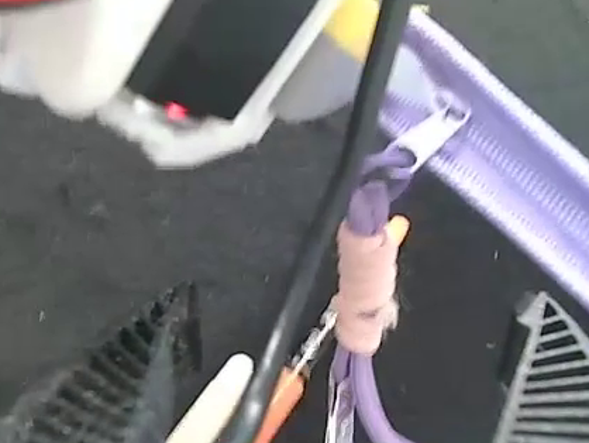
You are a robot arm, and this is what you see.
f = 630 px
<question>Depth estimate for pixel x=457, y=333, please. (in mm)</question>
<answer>269mm from the camera.</answer>
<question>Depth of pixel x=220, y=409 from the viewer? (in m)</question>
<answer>0.217m.</answer>
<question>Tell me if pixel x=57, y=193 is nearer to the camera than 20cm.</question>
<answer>No</answer>
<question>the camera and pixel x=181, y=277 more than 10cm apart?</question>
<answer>Yes</answer>
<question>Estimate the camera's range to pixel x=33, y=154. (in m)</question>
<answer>Somewhere near 0.250m.</answer>
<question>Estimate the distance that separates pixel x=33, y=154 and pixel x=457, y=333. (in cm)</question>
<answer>It comes to 18.8cm.</answer>
